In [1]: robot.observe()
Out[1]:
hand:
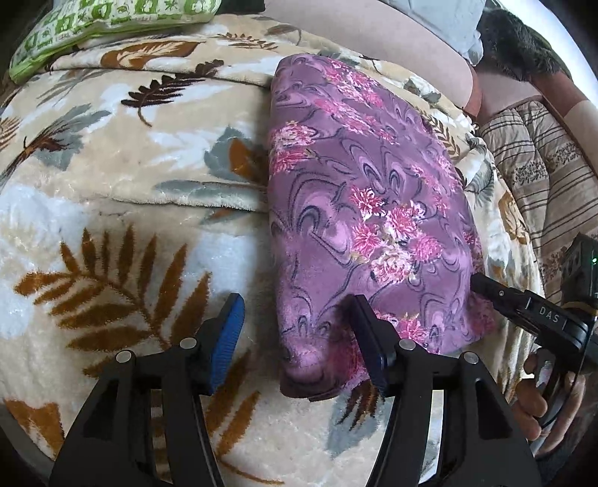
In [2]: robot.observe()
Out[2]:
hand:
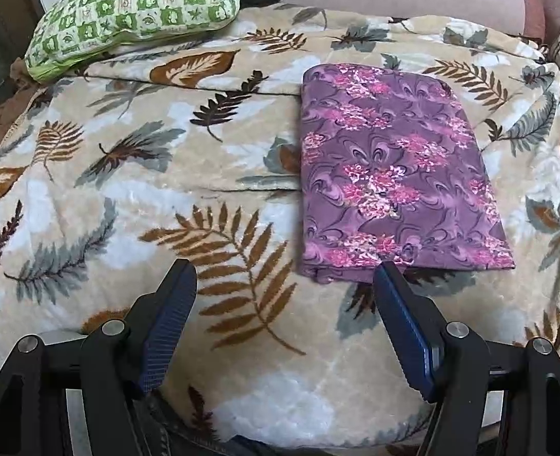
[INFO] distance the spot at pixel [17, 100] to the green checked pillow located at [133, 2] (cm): 39.0
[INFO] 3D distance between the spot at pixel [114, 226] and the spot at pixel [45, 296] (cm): 12.6
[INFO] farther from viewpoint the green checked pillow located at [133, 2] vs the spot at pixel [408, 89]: green checked pillow located at [133, 2]
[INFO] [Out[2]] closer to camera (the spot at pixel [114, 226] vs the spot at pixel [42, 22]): spot at pixel [114, 226]
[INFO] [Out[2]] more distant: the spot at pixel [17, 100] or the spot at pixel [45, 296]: spot at pixel [17, 100]
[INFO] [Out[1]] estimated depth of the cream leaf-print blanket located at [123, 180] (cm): 12.1
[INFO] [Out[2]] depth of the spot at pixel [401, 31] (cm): 53.4
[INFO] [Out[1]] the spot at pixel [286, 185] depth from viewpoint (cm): 11.8
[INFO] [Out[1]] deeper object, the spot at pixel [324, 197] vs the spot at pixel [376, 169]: spot at pixel [376, 169]
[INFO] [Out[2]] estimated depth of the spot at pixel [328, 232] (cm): 28.8
